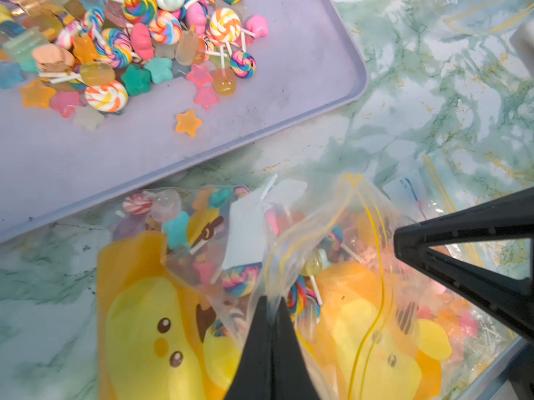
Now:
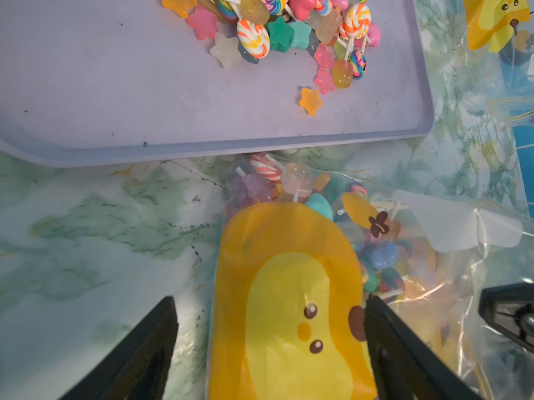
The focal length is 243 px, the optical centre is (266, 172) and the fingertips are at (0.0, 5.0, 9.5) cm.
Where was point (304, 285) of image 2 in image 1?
[154, 304]
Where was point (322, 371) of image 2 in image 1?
[187, 381]
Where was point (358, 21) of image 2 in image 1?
[223, 26]
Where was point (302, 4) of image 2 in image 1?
[139, 47]
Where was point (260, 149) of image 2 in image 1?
[138, 185]
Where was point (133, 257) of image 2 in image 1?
[37, 308]
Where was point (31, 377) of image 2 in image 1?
out of view
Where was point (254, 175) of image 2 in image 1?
[129, 214]
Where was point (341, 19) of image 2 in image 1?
[207, 33]
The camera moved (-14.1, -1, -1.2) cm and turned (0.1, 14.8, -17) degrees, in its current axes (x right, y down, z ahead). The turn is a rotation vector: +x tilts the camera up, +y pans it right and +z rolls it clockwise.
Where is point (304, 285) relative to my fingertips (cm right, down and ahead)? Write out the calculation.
Same point in image 1: (154, 304)
Lens distortion: small
Corrected for the turn = (154, 304) rotated by (-0.1, -14.8, 17) degrees = (22, 275)
Parallax in x = 22 - 304 = -282 px
Pixels from centre = 22 - 266 = -244 px
Depth = (focal length * move right - pixels from centre * move ahead) / parallax = (243 * (-14.1) - (-244) * (-1.2)) / (-282) = (-3426.3 - 292.8) / (-282) = -3719.1 / (-282) = 13.2 cm
Right of the camera ≈ 2.1 cm
Down from the camera ≈ 5.8 cm
From the fingertips = (right, down, depth) - fingertips = (2.1, 5.8, 13.2) - (0.0, 5.0, 9.5) = (2.1, 0.8, 3.7) cm
Between the fingers? no
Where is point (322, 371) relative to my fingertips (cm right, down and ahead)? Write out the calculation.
Same point in image 1: (187, 381)
Lens distortion: small
Corrected for the turn = (187, 381) rotated by (-0.1, -14.8, 17) degrees = (37, 370)
Parallax in x = 37 - 322 = -285 px
Pixels from centre = 37 - 266 = -229 px
Depth = (focal length * move right - pixels from centre * move ahead) / parallax = (243 * (-14.1) - (-229) * (-1.2)) / (-285) = (-3426.3 - 274.8) / (-285) = -3701.1 / (-285) = 13.0 cm
Right of the camera ≈ 3.0 cm
Down from the camera ≈ 10.0 cm
From the fingertips = (right, down, depth) - fingertips = (3.0, 10.0, 13.0) - (0.0, 5.0, 9.5) = (3.0, 5.0, 3.5) cm
Between the fingers? no
